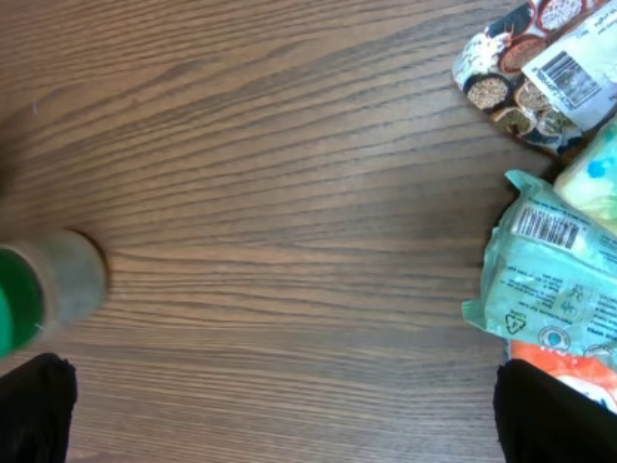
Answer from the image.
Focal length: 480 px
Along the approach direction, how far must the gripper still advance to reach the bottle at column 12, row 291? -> roughly 5.8 in
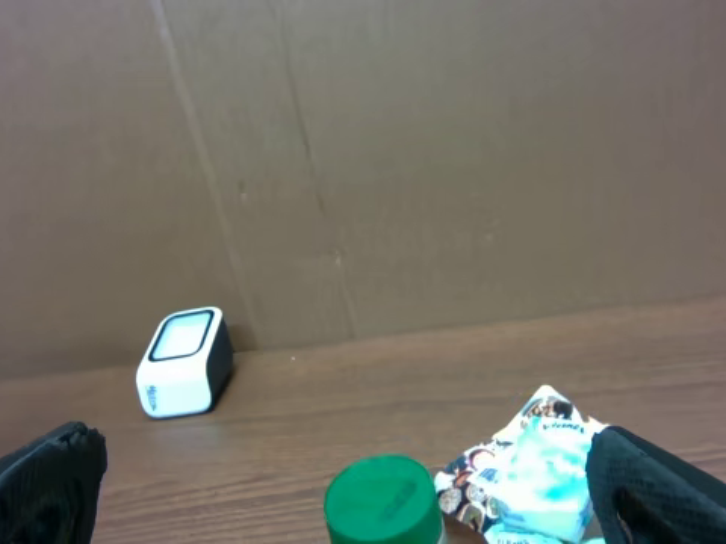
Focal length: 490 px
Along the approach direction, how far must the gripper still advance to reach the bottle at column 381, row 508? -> roughly 4.6 in
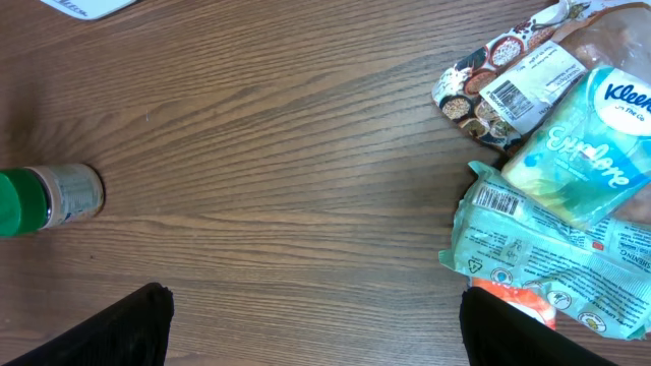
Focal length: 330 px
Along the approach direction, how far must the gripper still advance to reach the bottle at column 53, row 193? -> roughly 8.8 in
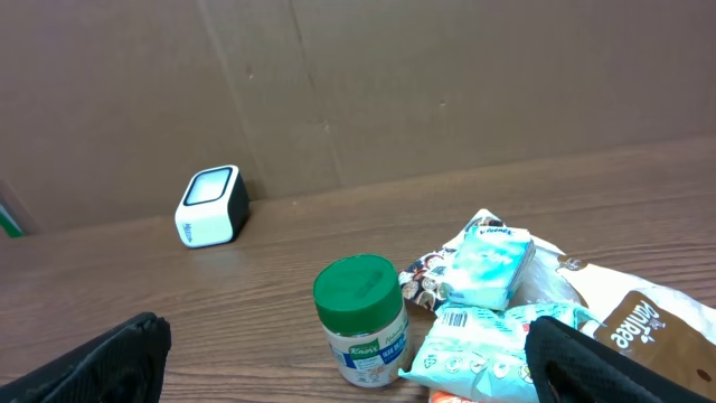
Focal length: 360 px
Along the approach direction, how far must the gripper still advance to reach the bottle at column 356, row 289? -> roughly 5.5 in
